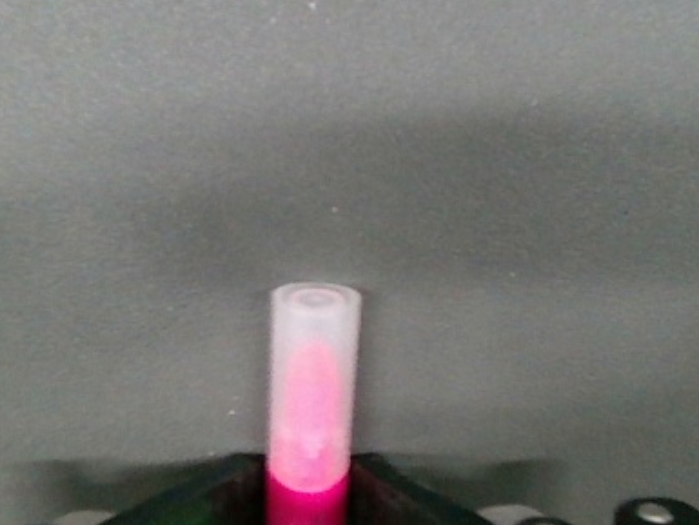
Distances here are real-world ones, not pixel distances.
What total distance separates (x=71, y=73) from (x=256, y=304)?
52mm

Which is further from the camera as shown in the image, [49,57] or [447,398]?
[447,398]

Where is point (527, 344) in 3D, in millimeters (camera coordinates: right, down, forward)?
(34, 16, 136)

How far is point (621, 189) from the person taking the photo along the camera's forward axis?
12.6 centimetres

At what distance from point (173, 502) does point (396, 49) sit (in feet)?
0.290

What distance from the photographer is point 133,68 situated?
4.69 inches

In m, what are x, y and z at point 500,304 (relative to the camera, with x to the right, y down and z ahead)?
(0.028, 0.008, 0.133)

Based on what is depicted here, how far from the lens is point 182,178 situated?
12.5cm

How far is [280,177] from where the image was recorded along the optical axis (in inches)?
4.93

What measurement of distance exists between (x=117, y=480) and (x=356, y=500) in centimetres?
4.9

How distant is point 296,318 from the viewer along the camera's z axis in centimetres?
12.3

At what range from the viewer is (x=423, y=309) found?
5.25 inches

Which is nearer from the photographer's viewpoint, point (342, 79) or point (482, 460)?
point (342, 79)

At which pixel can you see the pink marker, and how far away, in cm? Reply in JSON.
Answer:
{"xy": [311, 422], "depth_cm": 12.6}

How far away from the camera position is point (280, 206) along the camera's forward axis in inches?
4.99

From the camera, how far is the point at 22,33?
117mm
